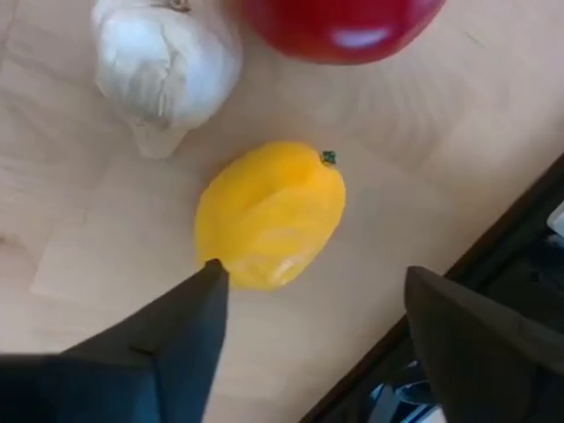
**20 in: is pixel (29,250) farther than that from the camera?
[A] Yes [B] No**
[B]

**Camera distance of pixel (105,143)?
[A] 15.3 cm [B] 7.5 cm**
[A]

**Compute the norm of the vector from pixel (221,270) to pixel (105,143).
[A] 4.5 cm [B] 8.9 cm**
[B]

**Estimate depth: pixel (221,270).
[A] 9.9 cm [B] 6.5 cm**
[A]

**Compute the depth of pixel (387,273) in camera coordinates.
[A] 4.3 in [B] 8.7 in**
[B]

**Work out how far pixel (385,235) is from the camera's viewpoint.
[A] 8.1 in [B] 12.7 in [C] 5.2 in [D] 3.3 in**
[A]

